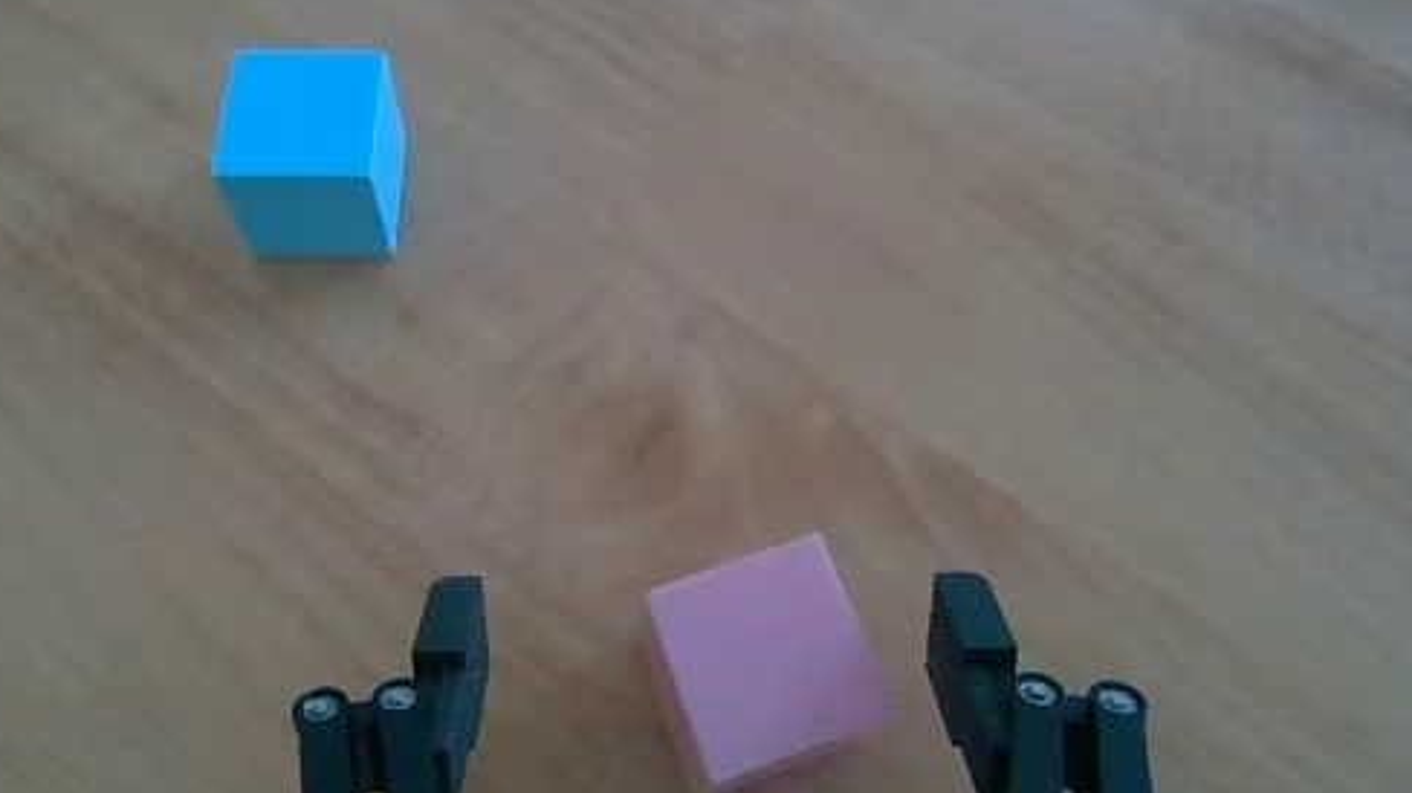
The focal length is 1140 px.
Edge to edge, the pink block spans 3 cm.
The pink block is at a depth of 17 cm.
